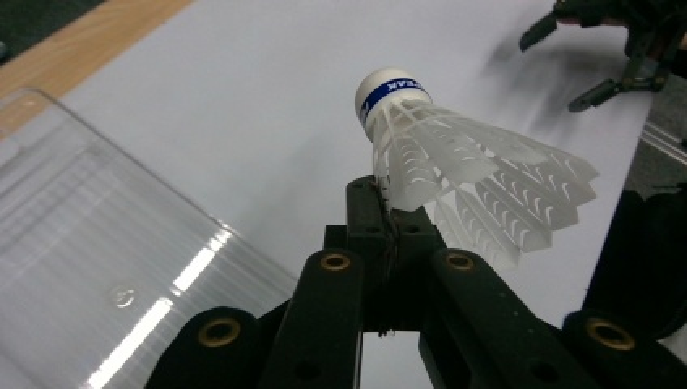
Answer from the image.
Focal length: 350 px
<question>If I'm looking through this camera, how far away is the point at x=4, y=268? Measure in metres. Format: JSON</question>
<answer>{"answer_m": 0.265}</answer>
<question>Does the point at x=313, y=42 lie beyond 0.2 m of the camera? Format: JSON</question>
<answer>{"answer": true}</answer>
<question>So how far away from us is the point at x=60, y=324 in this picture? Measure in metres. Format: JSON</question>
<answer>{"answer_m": 0.254}</answer>
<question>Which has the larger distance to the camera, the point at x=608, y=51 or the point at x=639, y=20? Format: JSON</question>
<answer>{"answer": "point at x=608, y=51"}</answer>
